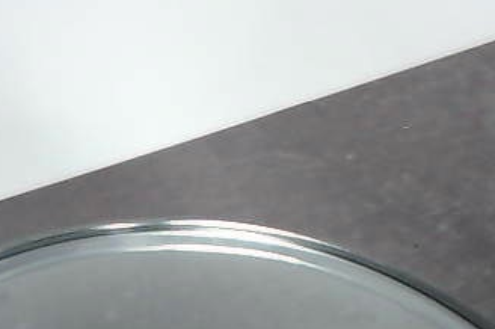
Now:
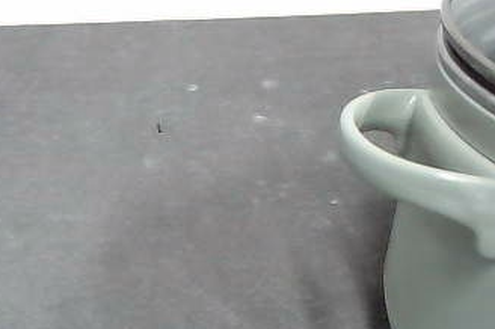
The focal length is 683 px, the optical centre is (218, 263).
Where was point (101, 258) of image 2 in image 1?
out of view
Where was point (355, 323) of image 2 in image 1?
out of view
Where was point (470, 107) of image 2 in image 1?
out of view
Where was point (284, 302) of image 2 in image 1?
out of view
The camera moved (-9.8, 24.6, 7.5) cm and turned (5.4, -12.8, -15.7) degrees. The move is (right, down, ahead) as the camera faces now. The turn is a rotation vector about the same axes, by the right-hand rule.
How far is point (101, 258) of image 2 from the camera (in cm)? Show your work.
Match in image 1: out of view, so can't triangulate
Depth ~ 37.1 cm
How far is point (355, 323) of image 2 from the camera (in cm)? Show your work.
Match in image 1: out of view, so can't triangulate
Depth ~ 32.4 cm
